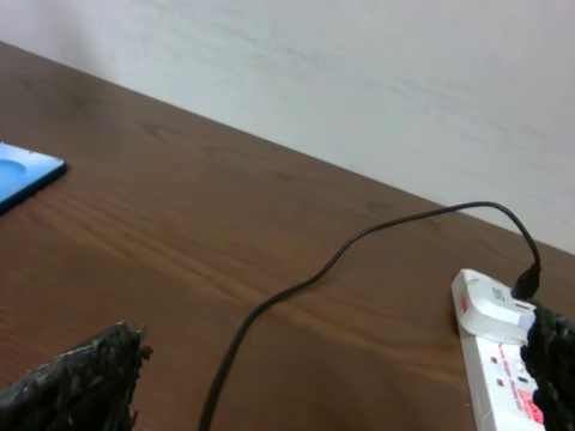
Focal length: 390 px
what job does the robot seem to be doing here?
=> probably plugging in or unplugging a cable
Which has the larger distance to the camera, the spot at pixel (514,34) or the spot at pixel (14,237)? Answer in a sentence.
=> Of the spot at pixel (514,34) and the spot at pixel (14,237), the one sitting further away is the spot at pixel (514,34).
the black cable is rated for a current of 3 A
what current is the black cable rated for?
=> the black cable is rated for 3 A.
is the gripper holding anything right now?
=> nothing that i can see
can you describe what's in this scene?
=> a brown wood-grain surface sits against a pale wall, with a thin black cable curving across it to a white block with red markings on the right. part of a flat blue object shows at the left edge. two dark, wrinkly gripper fingers poke in at the bottom left and right.
